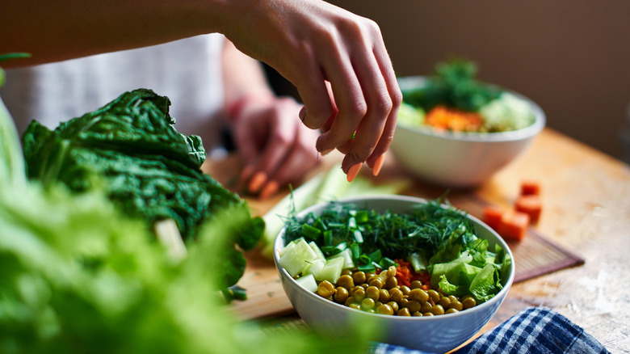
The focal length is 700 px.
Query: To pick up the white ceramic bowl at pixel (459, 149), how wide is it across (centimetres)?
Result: about 14.6 cm
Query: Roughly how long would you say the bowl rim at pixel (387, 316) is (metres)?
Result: about 0.159 m
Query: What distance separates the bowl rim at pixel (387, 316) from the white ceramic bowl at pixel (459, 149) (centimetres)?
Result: about 32.4 cm
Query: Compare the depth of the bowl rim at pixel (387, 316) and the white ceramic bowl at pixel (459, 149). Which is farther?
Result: the white ceramic bowl
